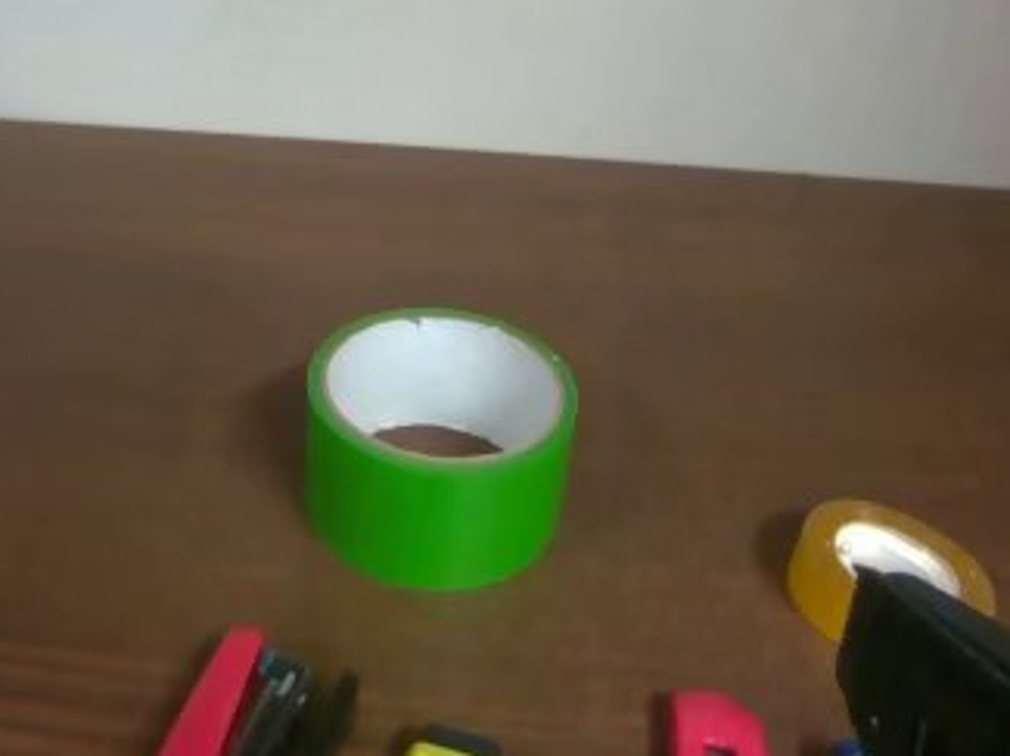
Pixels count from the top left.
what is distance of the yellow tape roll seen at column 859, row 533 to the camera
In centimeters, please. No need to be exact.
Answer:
~33 cm.
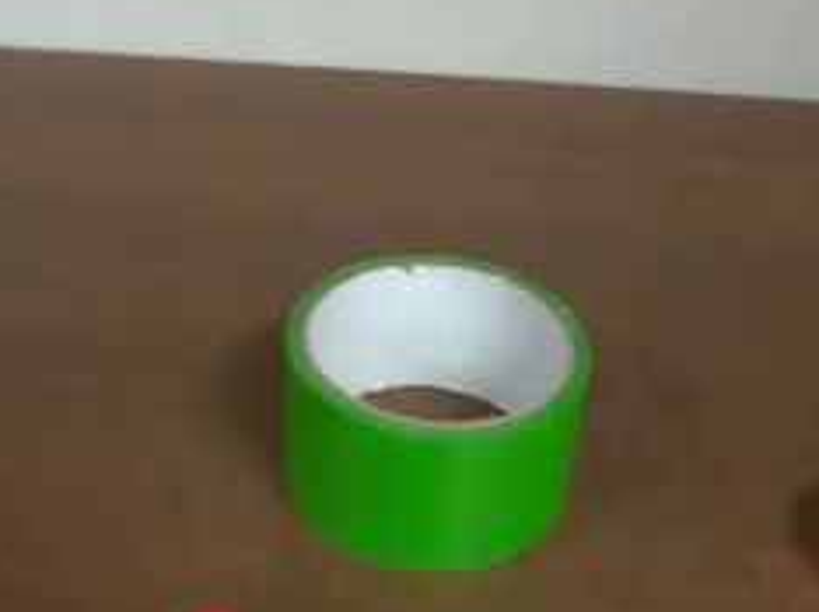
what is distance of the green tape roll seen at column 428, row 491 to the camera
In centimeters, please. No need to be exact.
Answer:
~30 cm.
